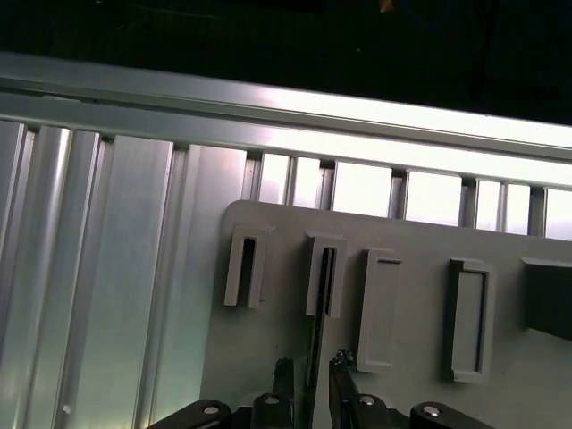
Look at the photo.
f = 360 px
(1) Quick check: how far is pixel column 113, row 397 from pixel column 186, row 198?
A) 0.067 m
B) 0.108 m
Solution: B
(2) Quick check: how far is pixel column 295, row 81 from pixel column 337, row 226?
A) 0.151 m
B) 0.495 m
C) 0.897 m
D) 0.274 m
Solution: C
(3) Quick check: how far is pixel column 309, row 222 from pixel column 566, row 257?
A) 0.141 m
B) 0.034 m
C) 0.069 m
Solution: A
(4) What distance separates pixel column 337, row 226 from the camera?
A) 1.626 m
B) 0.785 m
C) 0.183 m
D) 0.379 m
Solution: C
